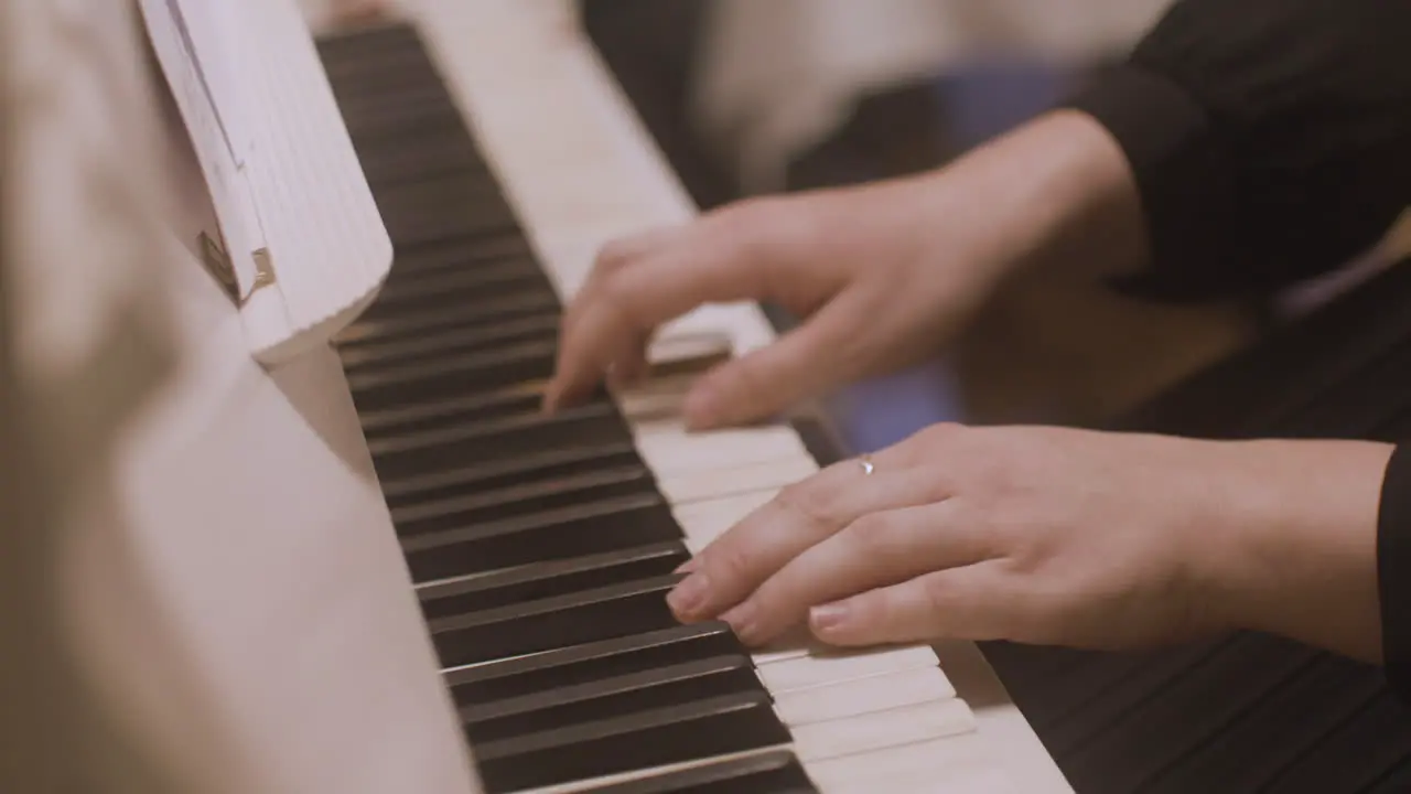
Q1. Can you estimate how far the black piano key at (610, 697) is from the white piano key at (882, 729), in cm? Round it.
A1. 7

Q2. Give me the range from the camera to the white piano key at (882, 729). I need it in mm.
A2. 560

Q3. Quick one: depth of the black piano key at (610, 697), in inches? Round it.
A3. 22

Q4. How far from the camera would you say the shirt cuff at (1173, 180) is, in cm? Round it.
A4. 75

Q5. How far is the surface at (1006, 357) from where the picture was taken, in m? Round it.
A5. 0.91

